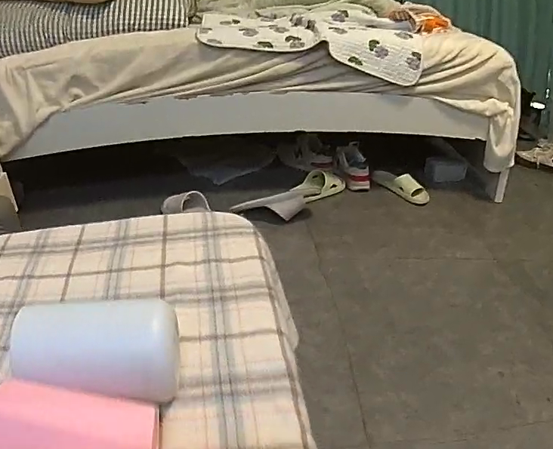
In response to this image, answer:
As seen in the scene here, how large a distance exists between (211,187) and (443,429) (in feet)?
3.83

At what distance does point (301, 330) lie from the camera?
3.573ft

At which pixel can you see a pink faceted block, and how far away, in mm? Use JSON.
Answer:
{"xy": [67, 429], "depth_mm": 206}

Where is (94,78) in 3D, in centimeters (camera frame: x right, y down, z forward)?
(-53.9, -48.7, 135.9)

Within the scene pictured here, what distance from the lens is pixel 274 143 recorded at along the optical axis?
189.4 centimetres

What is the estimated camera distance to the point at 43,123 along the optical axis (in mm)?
1360

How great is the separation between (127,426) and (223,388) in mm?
96

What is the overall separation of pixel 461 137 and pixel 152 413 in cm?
159.4

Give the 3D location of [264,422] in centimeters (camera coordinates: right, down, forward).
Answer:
(-0.4, 12.6, 28.2)

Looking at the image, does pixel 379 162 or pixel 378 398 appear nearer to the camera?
pixel 378 398

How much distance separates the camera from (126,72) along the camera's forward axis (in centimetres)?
136.7

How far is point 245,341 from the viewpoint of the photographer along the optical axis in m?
0.34

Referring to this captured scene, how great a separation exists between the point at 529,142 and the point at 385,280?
68.11 inches

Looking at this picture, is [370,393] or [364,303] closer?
[370,393]

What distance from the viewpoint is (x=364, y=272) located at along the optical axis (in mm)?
1297

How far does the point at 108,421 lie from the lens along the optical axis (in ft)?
0.71

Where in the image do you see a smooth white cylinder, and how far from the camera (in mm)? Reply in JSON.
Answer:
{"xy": [97, 346], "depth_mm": 252}

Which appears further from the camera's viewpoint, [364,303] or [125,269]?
[364,303]

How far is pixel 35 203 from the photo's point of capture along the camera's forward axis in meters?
1.57
